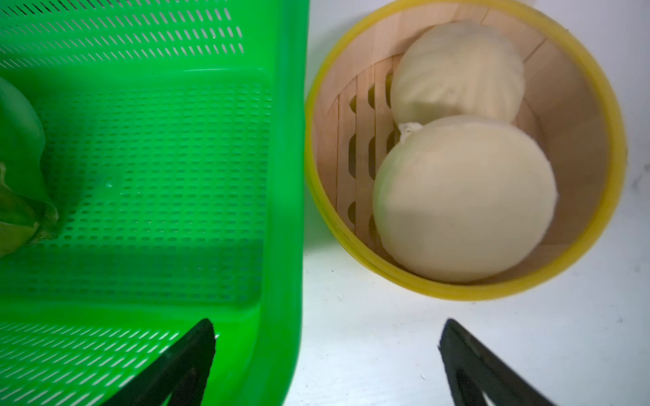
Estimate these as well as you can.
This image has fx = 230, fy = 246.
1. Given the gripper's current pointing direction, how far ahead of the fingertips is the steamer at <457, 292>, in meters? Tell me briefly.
Looks like 0.016 m.
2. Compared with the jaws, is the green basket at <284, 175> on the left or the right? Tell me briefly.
Looks like left.
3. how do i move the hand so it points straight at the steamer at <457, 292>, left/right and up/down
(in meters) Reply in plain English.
Needs 0.061 m right and 0.004 m up to point at the steamer at <457, 292>.
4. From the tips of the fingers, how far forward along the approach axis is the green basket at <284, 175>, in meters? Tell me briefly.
Approx. 0.021 m.
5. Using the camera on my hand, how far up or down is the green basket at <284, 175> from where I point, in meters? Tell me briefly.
Moving 0.056 m up aligns it.
